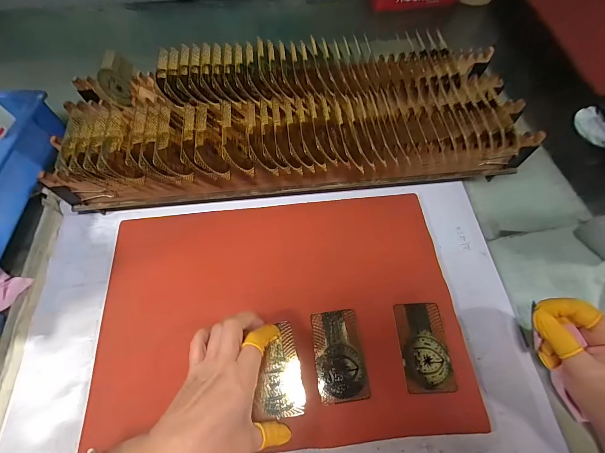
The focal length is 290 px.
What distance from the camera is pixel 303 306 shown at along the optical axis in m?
0.374

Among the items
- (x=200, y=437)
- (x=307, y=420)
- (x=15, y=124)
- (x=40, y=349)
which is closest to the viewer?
(x=200, y=437)

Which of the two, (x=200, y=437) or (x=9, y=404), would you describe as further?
(x=9, y=404)

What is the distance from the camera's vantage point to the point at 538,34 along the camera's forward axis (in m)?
0.527

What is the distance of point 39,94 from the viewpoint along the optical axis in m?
0.371

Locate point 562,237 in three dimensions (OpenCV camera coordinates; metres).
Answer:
(0.332, 0.014, 0.373)

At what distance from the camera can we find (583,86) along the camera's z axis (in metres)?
0.447

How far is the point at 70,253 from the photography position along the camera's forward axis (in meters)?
0.368

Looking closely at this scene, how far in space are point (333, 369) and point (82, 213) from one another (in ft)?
1.242

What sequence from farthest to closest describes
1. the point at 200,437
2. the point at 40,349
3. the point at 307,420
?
1. the point at 40,349
2. the point at 307,420
3. the point at 200,437

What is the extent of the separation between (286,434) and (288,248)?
0.676ft

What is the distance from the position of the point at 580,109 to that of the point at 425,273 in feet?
1.357

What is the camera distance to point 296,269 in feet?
1.280

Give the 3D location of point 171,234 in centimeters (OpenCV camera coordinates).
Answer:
(-17.1, 1.0, 38.1)

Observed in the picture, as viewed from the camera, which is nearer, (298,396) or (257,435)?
(257,435)

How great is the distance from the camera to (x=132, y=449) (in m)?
0.198

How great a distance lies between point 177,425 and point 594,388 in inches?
13.41

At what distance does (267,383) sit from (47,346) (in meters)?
0.246

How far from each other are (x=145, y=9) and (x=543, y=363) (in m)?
0.933

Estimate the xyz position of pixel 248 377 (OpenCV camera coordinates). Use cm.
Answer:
(-4.6, 12.8, 24.7)

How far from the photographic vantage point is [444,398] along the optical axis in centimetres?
28.4

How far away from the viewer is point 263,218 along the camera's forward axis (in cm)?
40.7

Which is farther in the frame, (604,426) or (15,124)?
(15,124)
